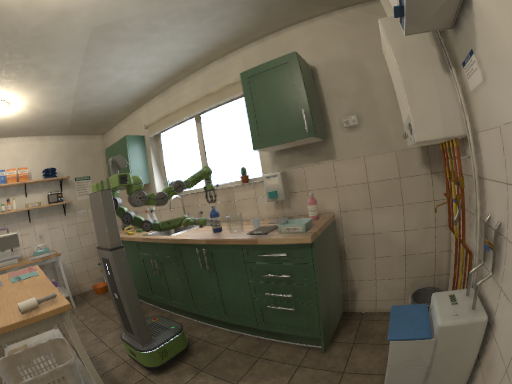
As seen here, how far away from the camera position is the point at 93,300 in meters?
2.727

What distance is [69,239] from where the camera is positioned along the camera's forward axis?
3011 millimetres

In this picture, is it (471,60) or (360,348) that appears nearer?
(471,60)

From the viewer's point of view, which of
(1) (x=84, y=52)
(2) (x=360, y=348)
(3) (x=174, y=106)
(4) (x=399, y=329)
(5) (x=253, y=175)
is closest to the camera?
(4) (x=399, y=329)

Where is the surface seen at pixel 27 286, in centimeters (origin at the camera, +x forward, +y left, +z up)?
(95.7, 143.7, -59.4)

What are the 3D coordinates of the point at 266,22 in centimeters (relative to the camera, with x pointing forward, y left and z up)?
(171.8, -8.9, 144.4)

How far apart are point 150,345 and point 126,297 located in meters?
0.409

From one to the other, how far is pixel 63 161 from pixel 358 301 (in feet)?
14.540

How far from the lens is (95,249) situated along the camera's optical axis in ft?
11.107

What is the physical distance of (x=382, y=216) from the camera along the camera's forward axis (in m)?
1.659

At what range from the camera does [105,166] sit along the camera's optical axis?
3744 mm

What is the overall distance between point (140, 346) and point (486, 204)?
7.231 ft

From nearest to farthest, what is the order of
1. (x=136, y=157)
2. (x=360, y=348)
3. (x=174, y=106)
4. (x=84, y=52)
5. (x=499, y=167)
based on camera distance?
(x=499, y=167)
(x=360, y=348)
(x=84, y=52)
(x=174, y=106)
(x=136, y=157)

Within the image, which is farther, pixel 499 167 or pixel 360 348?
pixel 360 348

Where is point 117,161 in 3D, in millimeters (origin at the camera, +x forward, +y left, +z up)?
(1506, 973, 214)

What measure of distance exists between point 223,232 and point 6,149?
3568 mm

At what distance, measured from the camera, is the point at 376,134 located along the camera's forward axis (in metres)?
1.613

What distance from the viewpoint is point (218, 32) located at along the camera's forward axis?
1.763 m

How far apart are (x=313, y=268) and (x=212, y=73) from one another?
6.884 ft

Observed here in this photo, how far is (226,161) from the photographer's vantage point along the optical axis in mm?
2547

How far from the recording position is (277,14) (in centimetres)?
161.5

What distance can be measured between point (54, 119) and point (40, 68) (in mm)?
1358

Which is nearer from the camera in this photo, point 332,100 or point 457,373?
point 457,373
